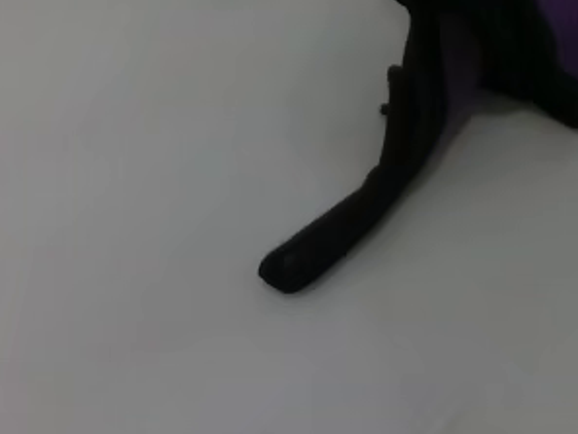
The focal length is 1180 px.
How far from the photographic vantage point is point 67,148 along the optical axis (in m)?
0.373

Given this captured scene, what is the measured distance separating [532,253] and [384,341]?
0.140 ft

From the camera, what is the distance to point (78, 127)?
0.375 metres

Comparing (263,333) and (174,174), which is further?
(174,174)

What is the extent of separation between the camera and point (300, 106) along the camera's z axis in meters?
0.340

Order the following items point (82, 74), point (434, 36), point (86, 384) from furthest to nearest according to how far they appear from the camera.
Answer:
point (82, 74) → point (86, 384) → point (434, 36)

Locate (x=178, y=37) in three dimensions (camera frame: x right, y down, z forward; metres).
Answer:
(-0.034, -0.056, 0.374)

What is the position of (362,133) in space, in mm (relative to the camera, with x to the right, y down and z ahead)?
(20, -23, 326)

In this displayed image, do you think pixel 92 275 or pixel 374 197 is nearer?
pixel 374 197

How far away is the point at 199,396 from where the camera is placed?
31.1 cm

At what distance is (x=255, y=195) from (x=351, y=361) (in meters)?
0.061

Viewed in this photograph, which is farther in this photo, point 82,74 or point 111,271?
point 82,74

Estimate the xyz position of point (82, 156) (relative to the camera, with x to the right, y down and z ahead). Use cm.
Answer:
(-6.2, -1.8, 36.9)

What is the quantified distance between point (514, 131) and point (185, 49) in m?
0.115

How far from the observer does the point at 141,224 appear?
1.136 feet

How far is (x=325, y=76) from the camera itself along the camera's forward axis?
0.341 metres

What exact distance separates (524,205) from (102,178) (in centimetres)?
13.3

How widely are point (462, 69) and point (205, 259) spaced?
90 mm

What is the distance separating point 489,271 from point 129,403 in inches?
4.05

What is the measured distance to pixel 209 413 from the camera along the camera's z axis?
307 mm

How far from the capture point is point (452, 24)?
11.14 inches

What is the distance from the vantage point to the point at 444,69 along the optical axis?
291mm

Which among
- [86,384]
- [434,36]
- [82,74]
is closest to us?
[434,36]
